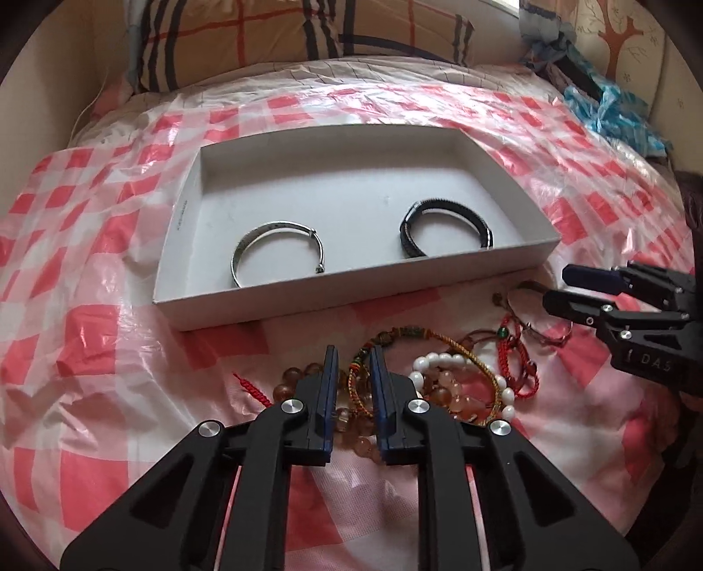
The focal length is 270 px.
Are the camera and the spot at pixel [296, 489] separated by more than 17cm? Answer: No
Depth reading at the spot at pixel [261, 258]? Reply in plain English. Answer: Close to 18.0cm.
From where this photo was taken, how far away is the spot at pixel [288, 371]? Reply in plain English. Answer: Estimated at 13.6cm.
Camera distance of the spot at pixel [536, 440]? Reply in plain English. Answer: Estimated at 10.4cm.
